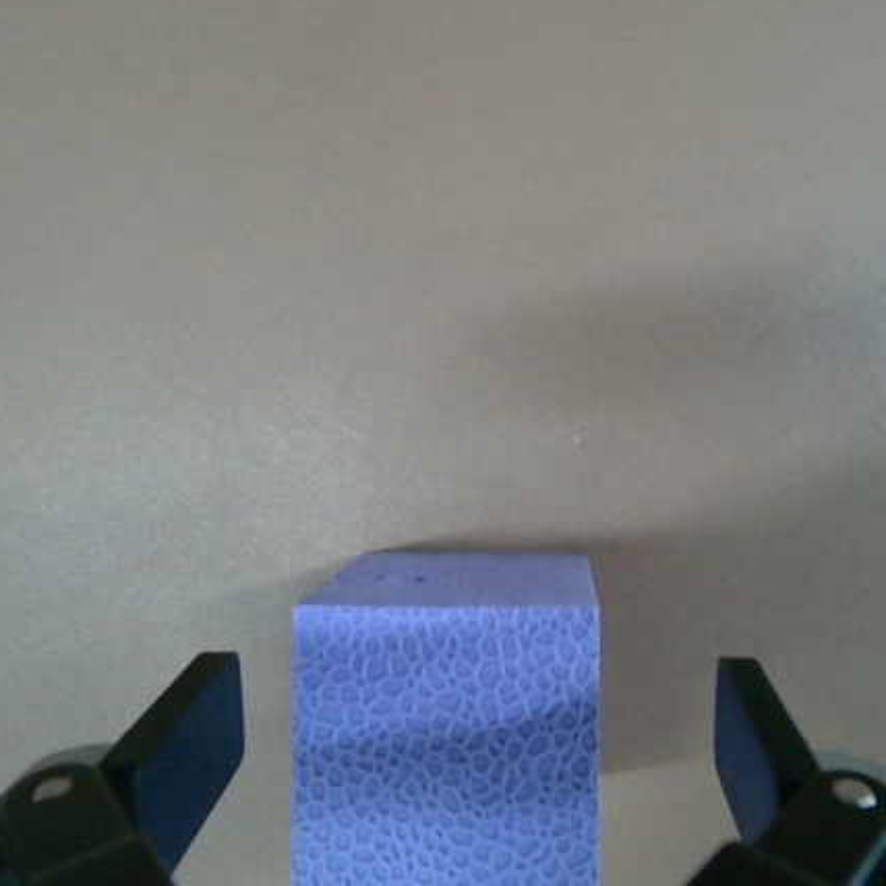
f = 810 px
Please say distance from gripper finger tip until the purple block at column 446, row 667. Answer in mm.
The purple block at column 446, row 667 is located 16 mm from the end effector's fingertips.
